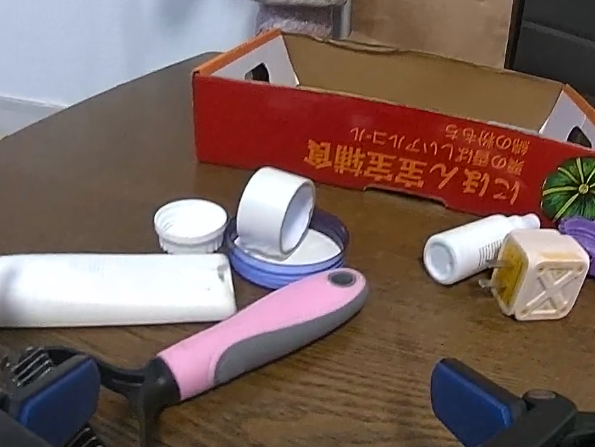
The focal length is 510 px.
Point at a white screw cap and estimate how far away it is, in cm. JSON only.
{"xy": [190, 226], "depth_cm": 28.6}
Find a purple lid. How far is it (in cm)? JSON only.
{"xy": [307, 261], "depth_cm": 27.0}
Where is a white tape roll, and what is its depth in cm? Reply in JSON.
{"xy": [272, 211], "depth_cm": 26.2}
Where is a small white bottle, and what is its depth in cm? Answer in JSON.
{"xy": [469, 246], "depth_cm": 26.7}
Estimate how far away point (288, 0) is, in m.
0.565
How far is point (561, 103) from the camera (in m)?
0.467
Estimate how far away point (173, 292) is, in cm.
24.0
